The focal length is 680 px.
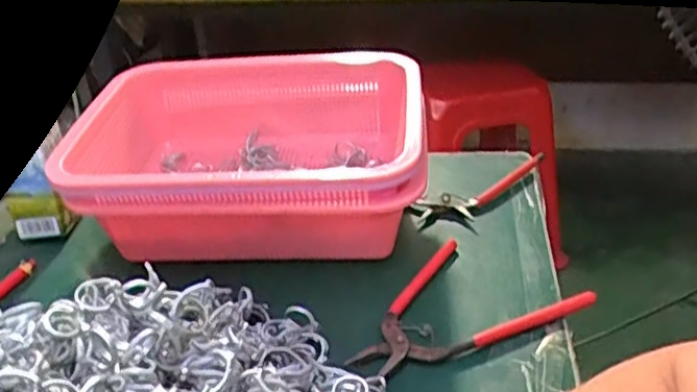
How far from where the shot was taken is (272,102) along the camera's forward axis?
23.80 inches

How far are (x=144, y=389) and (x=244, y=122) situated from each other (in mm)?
329

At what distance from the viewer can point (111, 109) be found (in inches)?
21.20

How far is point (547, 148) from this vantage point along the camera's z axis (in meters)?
1.420

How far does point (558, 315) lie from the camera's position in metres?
0.445

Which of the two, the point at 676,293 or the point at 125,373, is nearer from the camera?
the point at 125,373

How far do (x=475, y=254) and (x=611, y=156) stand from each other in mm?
1452

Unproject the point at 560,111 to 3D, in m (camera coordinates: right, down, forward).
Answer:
(0.560, -0.224, 1.805)

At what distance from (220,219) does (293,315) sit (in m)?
0.089

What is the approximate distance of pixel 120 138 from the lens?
0.551 meters

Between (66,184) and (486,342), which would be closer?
(486,342)

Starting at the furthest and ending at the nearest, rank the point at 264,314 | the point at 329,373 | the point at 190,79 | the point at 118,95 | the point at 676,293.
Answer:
the point at 676,293 > the point at 190,79 > the point at 118,95 > the point at 264,314 > the point at 329,373

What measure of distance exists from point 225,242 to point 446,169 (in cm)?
22.5

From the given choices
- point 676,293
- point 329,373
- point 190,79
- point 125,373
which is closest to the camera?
point 125,373

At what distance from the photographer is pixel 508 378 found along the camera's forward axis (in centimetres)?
40.3

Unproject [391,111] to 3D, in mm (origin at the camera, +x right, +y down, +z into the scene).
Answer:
(36, -70, 567)

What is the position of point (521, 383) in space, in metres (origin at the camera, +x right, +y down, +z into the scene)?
(0.101, 0.109, 0.400)

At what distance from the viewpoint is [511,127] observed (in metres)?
1.530

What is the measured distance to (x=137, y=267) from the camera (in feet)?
1.736

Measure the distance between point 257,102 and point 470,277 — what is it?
0.250 meters

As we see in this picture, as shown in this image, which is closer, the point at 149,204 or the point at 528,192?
the point at 149,204

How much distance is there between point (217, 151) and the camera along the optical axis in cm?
62.7

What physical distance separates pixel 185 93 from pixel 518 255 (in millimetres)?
319
